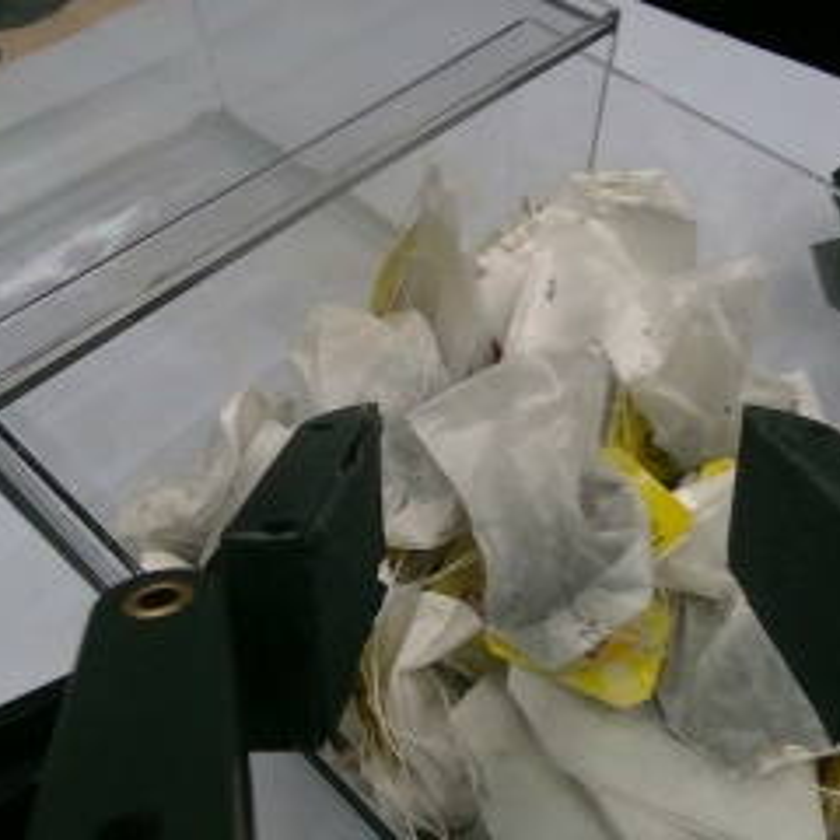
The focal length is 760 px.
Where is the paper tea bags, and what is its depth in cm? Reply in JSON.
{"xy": [533, 488], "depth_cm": 13.8}
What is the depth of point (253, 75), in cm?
30.1
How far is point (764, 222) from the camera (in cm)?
16.9
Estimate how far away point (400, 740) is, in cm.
13.3
